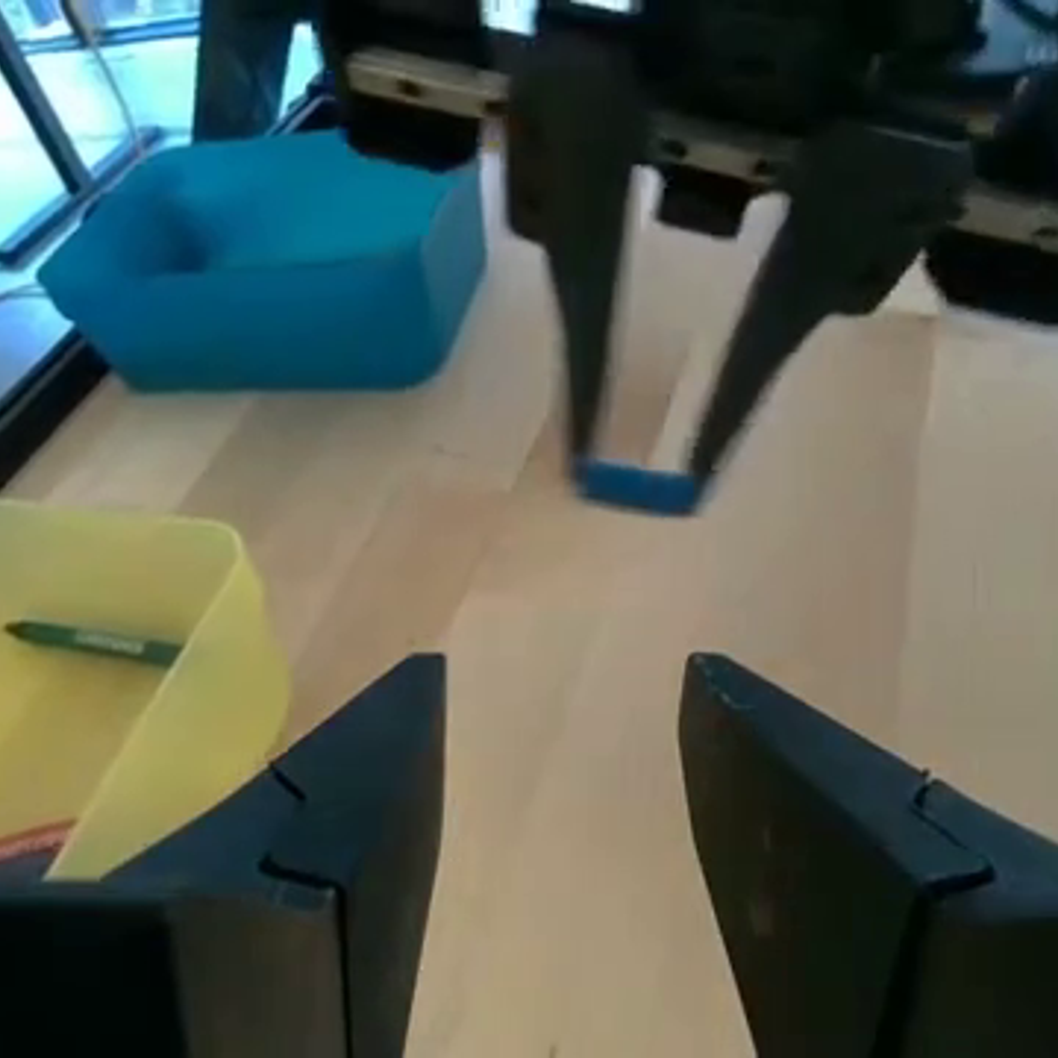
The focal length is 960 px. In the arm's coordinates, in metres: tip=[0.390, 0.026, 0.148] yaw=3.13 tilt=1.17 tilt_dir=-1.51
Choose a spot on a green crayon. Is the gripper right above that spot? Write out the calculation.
Green crayon: pixel (89, 639)
Spot straight below the gripper: below the picture
Error right in the picture: about -0.186 m
Error up in the picture: about 0.163 m
Picture right, in the arm's axes = (cos(yaw), sin(yaw)) = (cos(3.13), sin(3.13)) = (-1.000, 0.012)
Picture up, in the arm's axes = (-sin(yaw), cos(yaw)) = (-0.012, -1.000)
Move = error right * picture right + error up * picture up = -0.186 * (-1.000, 0.012) + 0.163 * (-0.012, -1.000) = (0.184, -0.165) m
Target = tip + move = (0.390, 0.026) + (0.184, -0.165) = (0.574, -0.139) m
Length of the move = sqrt(0.184^2 + (-0.165)^2) = 0.247 m
Lined up (within 0.02 m)? 0.247 >= 0.02, so no
